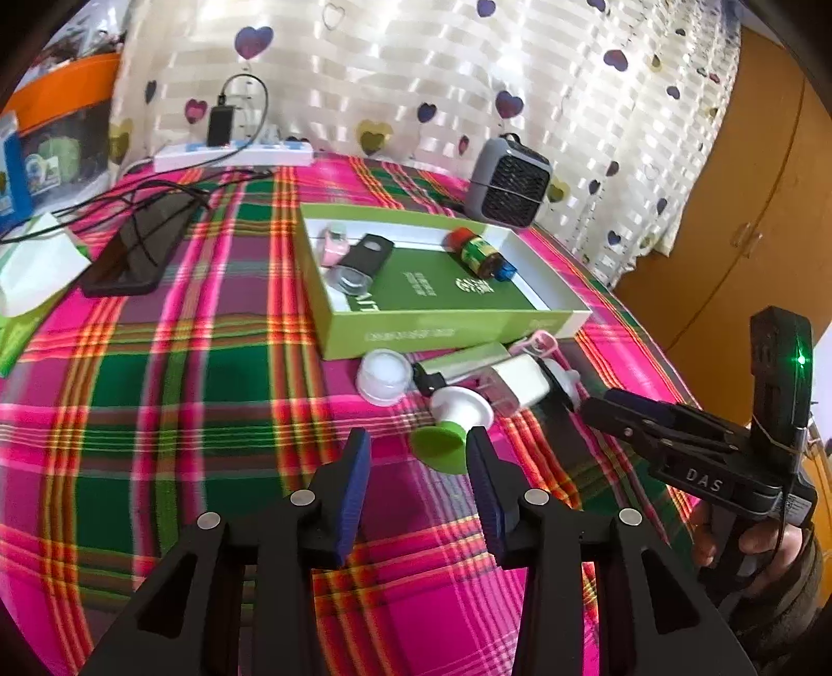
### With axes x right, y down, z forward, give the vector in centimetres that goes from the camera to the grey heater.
(12.6, -22.9, 37.1)

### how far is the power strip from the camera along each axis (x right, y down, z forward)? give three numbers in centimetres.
(-18.8, -29.3, 37.7)

